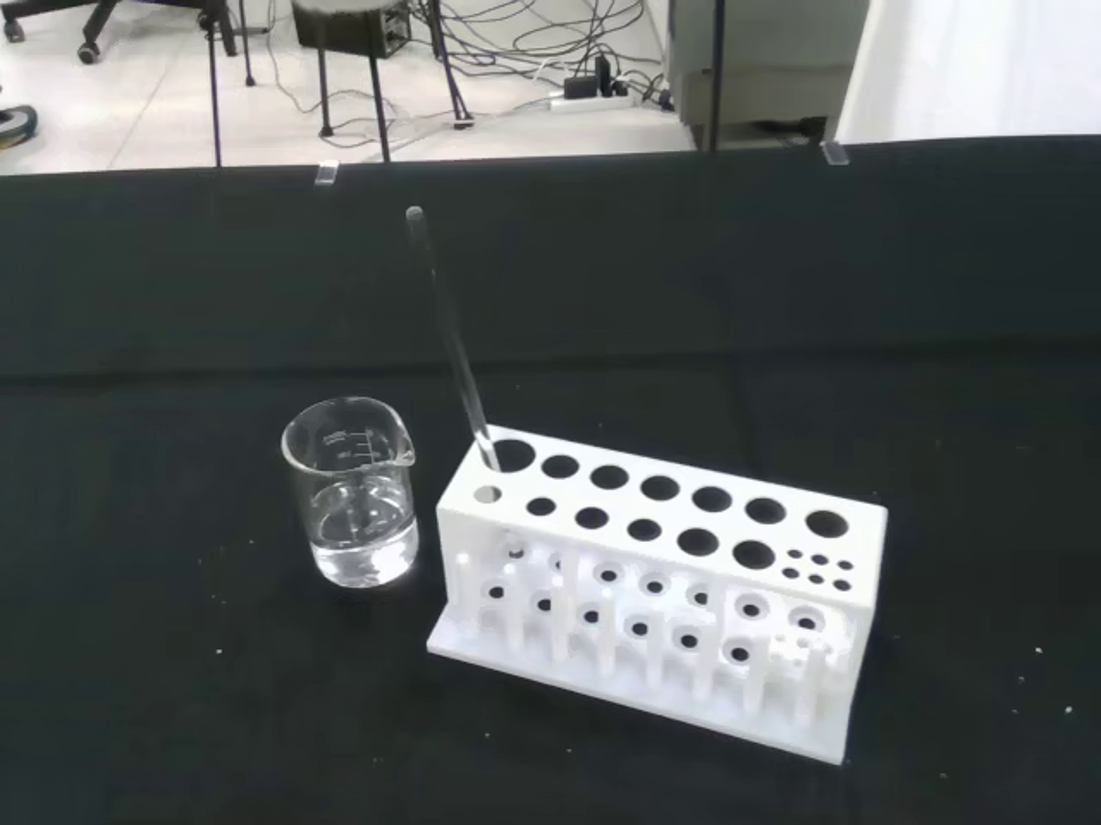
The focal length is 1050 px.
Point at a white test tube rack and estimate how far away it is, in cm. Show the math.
Location: (697, 597)
Edges: (443, 547), (867, 637)
Size in pixels = sqrt((867 - 443)^2 + (637 - 547)^2) = 433 px
Real size: about 22.7 cm
Depth = focal length * real size / size in pixels = 1050 * 22.7 / 433 = 55.0 cm
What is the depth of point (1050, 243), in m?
0.904
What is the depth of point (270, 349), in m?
0.814
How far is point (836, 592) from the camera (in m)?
0.506
